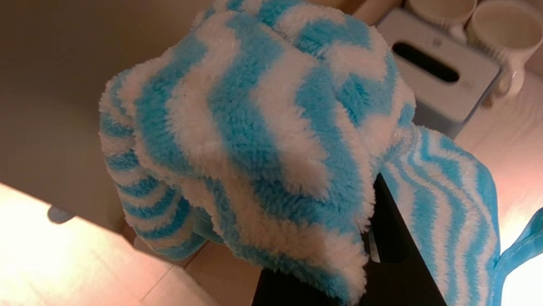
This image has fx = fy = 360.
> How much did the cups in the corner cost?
Can't tell from the photo
> Depth of pixel (538,148) from the viewer (centimeters)?
45.4
> How far is the cups at (474,14) from me, looking through this camera (centimeters)?
43.2
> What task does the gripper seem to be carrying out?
Picking up or moving a cloth
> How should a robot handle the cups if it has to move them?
Grip gently and keep them upright
